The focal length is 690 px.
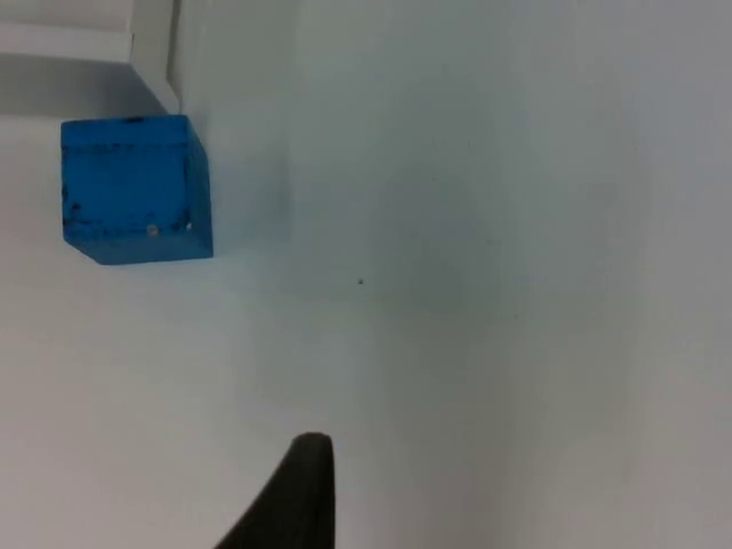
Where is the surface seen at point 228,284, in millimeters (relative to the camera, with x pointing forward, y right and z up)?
(323, -63, 5)

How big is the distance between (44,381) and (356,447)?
5.58 inches

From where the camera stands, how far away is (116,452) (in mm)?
308

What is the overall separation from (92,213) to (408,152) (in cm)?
14.7

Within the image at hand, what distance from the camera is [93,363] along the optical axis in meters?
0.314

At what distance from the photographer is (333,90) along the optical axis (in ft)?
1.122

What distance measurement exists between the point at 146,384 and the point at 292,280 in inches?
3.15

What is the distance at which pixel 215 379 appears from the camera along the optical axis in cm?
31.6

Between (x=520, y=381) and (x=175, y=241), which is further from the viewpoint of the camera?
(x=520, y=381)

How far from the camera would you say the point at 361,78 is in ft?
1.128

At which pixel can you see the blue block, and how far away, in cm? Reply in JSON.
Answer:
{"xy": [136, 189], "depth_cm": 27.9}

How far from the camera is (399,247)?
33.0cm

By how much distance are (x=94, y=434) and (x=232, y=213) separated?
0.117 meters

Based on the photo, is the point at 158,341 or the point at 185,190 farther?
the point at 158,341

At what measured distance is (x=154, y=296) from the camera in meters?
0.321

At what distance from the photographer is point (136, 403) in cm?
31.2

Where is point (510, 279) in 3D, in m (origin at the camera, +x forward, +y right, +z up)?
(0.330, 0.069, 0.007)

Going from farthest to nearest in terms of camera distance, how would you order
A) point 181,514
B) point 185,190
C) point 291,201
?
point 291,201 > point 181,514 > point 185,190
